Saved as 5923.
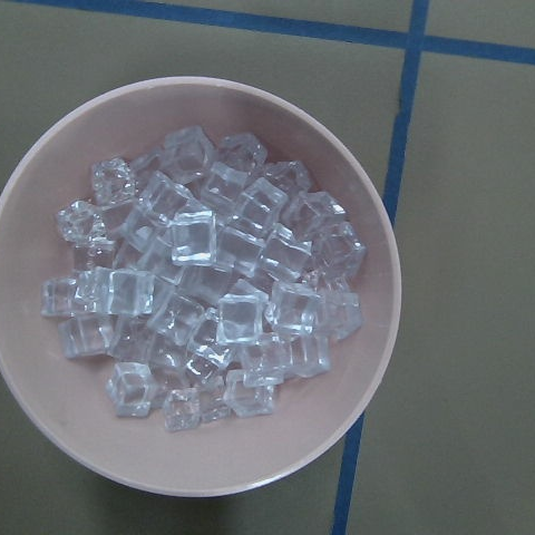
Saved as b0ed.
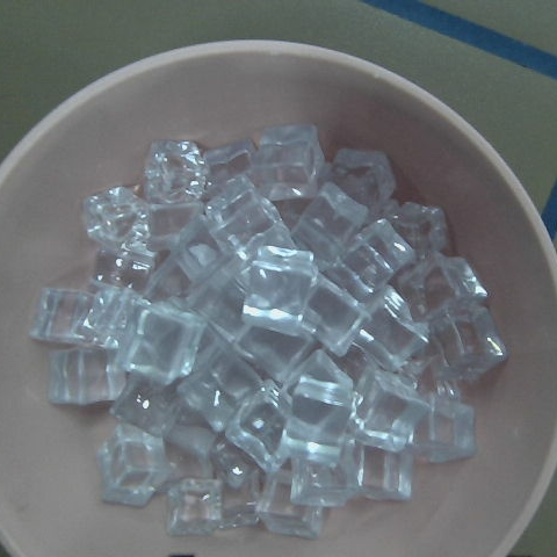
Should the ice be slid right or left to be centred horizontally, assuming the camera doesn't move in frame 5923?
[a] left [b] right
b
